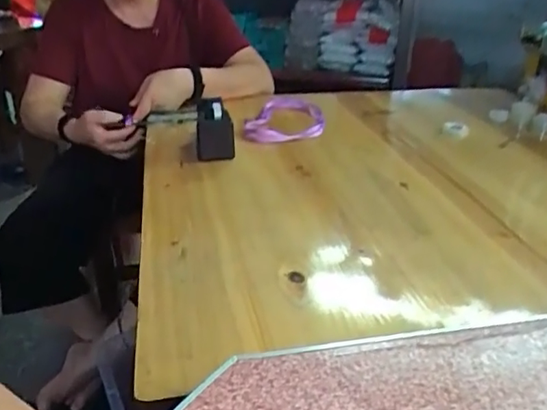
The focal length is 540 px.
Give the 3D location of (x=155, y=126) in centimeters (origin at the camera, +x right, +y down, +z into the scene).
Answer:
(-23.2, -15.4, 106.9)

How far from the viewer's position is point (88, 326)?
4.385ft

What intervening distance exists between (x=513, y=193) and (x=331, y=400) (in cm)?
61.1

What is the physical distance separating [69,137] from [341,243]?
0.76m

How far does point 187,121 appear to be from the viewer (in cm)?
106.6

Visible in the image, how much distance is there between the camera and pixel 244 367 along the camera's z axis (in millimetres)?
442

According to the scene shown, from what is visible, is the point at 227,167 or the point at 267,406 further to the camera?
the point at 227,167

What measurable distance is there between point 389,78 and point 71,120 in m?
1.21

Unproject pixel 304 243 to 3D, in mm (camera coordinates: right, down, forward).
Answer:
(37, 45, 638)

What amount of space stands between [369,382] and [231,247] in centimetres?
26.7

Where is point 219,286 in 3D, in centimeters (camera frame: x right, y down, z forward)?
(-5.8, 8.6, 57.6)

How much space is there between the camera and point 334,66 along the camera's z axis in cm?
210.7

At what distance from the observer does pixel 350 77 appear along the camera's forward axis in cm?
208.5

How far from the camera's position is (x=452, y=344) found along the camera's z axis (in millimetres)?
461

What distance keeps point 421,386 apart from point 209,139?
59.3 cm

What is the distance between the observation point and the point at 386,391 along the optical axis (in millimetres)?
417

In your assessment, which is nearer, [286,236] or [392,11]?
[286,236]

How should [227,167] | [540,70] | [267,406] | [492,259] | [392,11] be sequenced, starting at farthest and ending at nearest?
[392,11]
[540,70]
[227,167]
[492,259]
[267,406]

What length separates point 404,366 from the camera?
0.44m

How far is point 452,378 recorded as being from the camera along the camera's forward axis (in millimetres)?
428

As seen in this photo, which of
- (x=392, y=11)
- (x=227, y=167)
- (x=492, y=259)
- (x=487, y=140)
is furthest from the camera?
(x=392, y=11)

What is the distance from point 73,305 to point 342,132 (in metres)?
0.76
